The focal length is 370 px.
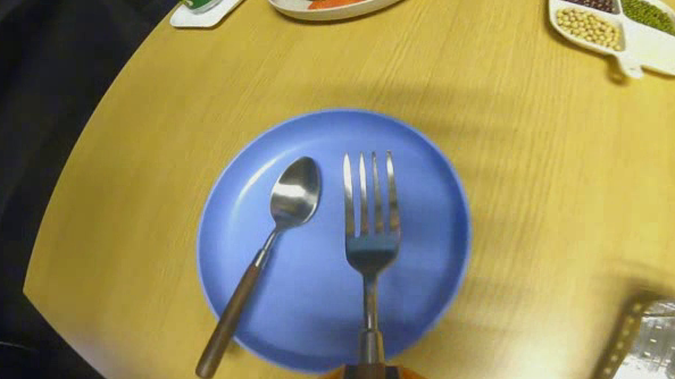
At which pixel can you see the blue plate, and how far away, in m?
[424, 179], 0.256 m

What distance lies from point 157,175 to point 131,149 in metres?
0.08

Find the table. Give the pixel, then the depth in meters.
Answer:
(549, 179), 0.236 meters

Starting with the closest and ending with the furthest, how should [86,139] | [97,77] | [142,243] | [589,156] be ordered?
1. [589,156]
2. [142,243]
3. [86,139]
4. [97,77]

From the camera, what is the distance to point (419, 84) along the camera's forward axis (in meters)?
0.31

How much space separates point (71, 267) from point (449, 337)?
0.43 meters

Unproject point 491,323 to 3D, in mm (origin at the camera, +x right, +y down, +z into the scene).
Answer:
(97, 97, 208)

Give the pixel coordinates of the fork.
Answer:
[371, 230]

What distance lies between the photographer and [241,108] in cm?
35.7

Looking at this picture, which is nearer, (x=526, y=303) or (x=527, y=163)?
(x=526, y=303)

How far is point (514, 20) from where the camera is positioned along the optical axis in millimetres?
311

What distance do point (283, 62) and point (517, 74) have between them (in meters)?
0.23

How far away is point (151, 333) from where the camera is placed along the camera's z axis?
0.29m

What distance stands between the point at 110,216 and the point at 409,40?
0.38 m

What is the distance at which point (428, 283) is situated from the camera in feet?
0.74

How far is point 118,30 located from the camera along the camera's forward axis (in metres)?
0.73

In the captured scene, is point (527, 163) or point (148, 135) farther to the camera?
point (148, 135)

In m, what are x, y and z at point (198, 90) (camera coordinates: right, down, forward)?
(-0.161, -0.134, 0.397)

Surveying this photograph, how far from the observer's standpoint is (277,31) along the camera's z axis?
15.88 inches

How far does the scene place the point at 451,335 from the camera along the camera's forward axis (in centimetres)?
21.3
